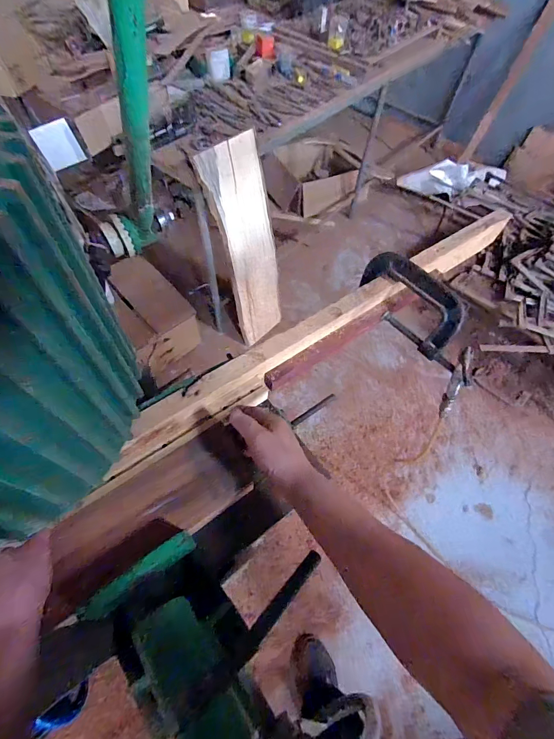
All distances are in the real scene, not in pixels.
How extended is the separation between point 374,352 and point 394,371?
125mm

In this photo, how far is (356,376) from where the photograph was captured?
1607 mm

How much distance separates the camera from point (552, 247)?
1.563m

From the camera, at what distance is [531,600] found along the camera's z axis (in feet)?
3.865

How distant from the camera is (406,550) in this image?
34.3cm

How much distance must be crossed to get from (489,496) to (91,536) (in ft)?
4.690

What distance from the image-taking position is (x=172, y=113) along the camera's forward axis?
109.3 cm

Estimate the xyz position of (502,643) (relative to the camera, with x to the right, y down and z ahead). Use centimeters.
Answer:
(17.3, 21.1, 27.3)

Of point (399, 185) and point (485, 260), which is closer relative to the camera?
point (485, 260)

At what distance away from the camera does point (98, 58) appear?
3.854 feet

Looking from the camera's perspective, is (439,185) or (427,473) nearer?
(427,473)

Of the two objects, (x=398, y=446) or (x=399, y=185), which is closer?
(x=398, y=446)

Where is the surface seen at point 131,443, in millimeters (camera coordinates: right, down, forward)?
(-187, 96, 458)

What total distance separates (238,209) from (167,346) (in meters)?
0.618

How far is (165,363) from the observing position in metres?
1.495

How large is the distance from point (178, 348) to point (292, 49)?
1355 millimetres

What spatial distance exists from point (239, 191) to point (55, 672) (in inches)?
48.91

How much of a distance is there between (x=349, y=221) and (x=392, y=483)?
5.394 feet

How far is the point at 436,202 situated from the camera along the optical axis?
7.359 ft

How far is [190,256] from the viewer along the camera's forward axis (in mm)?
1982

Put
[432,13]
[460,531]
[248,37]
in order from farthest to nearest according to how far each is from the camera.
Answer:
[432,13] → [248,37] → [460,531]

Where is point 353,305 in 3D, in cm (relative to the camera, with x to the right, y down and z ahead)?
(12.8, -10.8, 59.4)

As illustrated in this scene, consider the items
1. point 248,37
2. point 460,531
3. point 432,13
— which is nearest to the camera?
point 460,531
